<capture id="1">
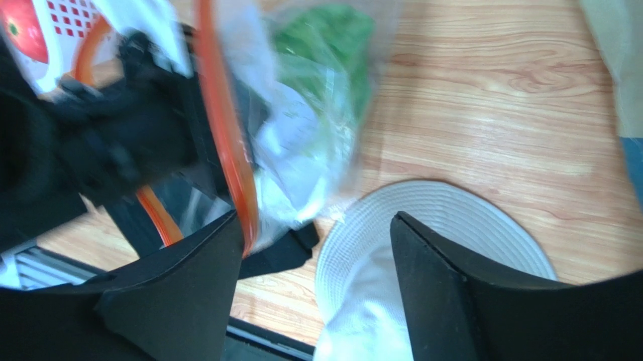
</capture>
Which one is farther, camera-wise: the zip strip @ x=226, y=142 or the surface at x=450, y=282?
the zip strip @ x=226, y=142
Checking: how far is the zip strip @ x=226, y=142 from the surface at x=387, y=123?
20.9cm
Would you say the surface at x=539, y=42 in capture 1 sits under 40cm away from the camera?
yes
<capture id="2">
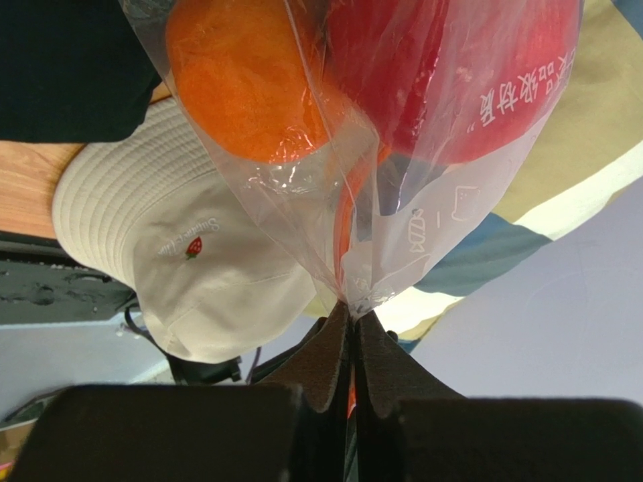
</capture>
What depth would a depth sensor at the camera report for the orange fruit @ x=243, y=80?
15.2cm
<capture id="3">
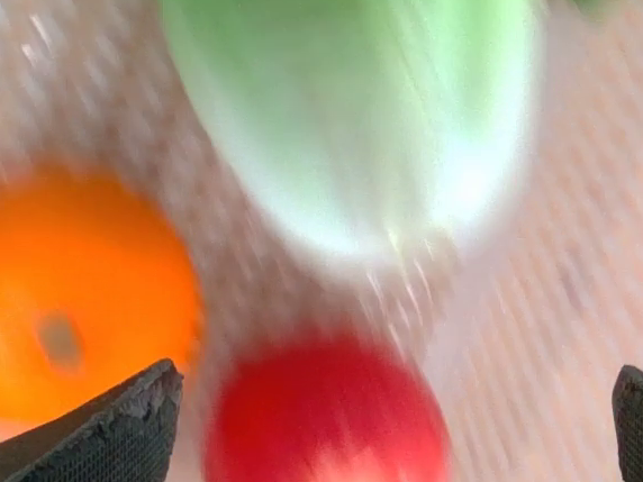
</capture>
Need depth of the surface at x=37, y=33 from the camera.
23.3cm
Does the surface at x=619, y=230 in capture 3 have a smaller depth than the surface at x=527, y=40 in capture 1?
no
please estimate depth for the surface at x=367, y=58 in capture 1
30.2cm
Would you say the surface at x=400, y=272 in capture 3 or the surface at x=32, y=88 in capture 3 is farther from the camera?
the surface at x=400, y=272 in capture 3
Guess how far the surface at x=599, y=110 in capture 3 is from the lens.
30.0cm
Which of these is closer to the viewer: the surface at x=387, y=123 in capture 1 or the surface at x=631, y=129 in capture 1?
the surface at x=631, y=129 in capture 1
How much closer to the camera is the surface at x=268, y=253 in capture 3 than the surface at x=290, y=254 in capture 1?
10.3cm
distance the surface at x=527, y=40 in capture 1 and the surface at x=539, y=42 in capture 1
1.0cm
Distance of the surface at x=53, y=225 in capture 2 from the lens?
38.2cm
